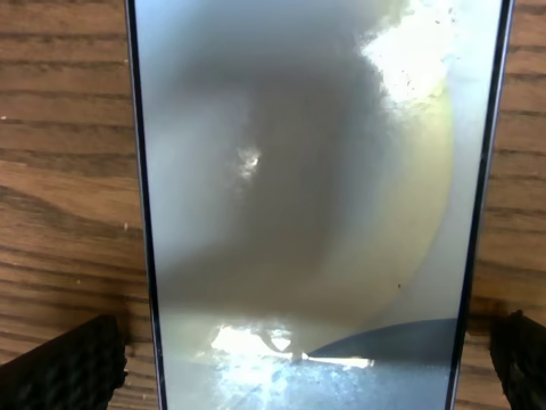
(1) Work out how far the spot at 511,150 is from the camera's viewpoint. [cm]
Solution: 8.2 centimetres
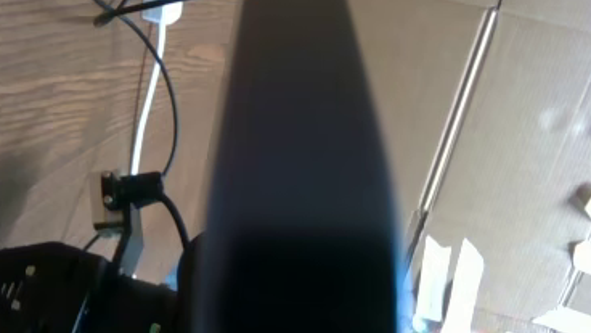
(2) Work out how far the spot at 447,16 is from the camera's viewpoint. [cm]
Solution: 93.2 centimetres
